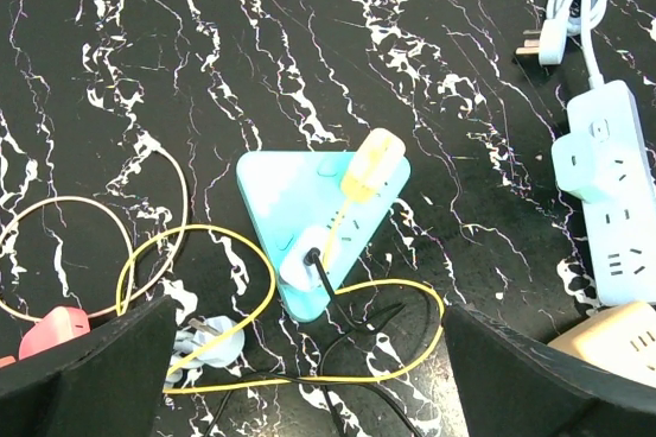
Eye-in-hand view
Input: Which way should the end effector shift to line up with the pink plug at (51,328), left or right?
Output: left
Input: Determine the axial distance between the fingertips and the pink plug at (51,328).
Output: 9.4 cm
